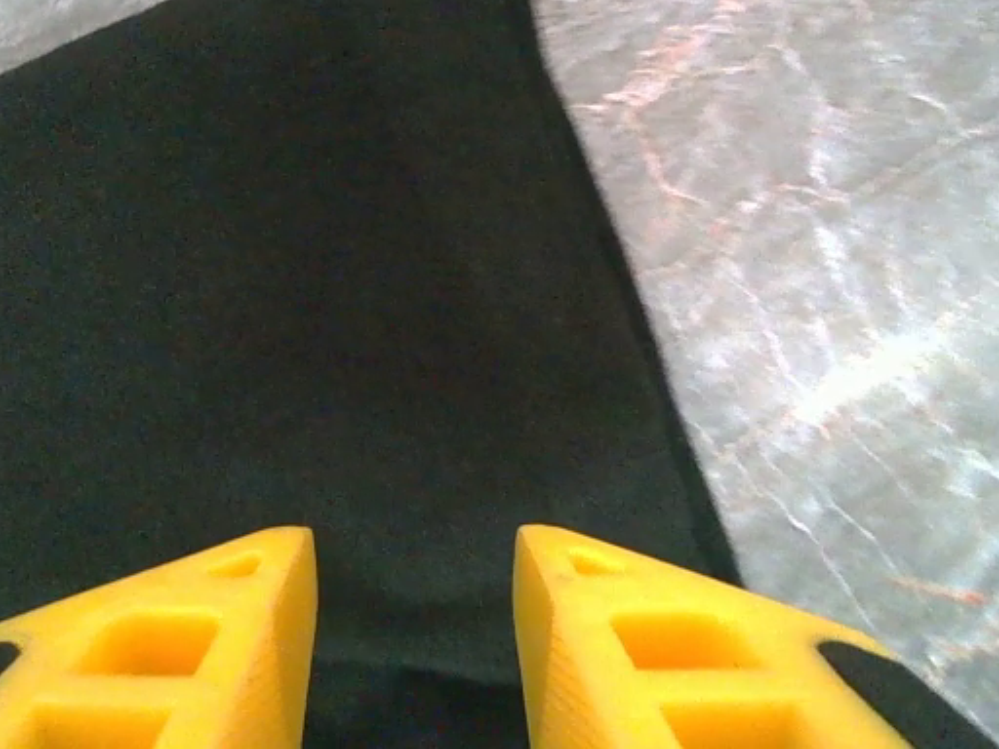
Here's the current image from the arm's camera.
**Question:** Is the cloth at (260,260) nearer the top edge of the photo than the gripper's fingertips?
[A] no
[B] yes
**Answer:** B

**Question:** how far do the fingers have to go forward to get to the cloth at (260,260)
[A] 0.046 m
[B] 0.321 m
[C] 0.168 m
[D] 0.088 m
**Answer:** A

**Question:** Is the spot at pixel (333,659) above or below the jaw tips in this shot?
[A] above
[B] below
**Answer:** B

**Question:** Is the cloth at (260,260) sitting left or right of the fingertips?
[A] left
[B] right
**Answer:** A

